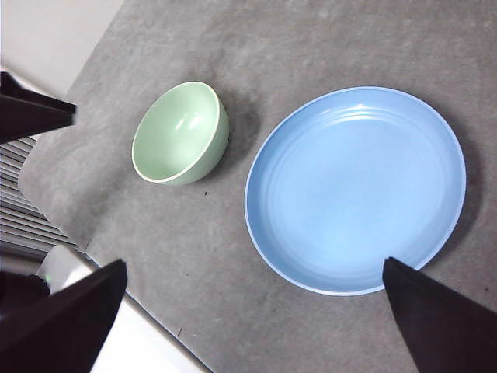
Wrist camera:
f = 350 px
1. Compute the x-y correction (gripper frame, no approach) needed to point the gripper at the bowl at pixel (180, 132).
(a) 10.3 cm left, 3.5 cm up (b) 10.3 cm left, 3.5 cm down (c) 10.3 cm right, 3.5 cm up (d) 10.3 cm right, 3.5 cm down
b
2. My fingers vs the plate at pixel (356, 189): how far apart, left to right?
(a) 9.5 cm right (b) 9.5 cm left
a
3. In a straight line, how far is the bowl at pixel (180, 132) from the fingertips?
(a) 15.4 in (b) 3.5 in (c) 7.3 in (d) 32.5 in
a
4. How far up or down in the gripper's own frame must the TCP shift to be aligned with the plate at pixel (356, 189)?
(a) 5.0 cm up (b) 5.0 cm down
b
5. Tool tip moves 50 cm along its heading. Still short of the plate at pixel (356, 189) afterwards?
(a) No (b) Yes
a
